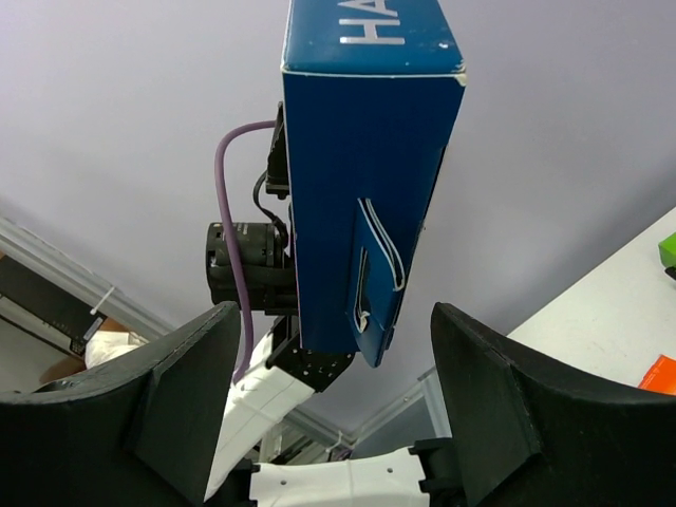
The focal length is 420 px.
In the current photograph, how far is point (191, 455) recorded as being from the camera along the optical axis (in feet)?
0.328

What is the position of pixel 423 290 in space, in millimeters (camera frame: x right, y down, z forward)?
(146, 65, 700)

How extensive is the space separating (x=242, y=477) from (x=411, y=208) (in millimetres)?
464

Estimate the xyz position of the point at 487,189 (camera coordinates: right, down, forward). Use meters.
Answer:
(0.228, -0.094, 0.624)

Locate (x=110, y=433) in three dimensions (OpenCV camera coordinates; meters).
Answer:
(-0.036, 0.029, 0.065)

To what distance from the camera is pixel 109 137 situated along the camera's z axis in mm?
566

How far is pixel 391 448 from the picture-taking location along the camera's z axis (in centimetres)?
73.9

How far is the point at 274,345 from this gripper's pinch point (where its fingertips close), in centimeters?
23.9

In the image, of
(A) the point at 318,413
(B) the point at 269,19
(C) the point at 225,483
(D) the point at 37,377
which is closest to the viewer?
(C) the point at 225,483

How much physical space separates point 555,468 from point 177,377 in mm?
75

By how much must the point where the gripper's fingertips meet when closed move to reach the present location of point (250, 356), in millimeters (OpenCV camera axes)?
(-72, 74, 219)

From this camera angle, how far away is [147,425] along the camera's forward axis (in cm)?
7.7

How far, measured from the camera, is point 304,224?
103 mm

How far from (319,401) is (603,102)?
2.244 ft

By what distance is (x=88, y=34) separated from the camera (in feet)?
1.673

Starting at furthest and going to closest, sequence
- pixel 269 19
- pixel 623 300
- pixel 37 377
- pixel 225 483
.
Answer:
1. pixel 37 377
2. pixel 623 300
3. pixel 269 19
4. pixel 225 483

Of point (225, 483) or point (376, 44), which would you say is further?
point (225, 483)

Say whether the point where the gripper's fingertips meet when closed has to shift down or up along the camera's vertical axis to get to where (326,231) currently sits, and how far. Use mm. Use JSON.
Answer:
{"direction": "up", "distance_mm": 24}

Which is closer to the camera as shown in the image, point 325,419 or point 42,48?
point 42,48

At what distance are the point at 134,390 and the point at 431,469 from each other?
472 millimetres

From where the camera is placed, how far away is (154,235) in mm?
632

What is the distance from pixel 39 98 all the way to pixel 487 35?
590mm

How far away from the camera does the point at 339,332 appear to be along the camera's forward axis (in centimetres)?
14.6

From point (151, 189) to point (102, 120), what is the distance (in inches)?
4.25

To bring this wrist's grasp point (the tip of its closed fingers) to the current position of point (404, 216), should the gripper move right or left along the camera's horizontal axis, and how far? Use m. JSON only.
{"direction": "right", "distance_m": 0.019}

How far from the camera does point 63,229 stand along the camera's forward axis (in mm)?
623

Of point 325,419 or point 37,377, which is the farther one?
point 37,377
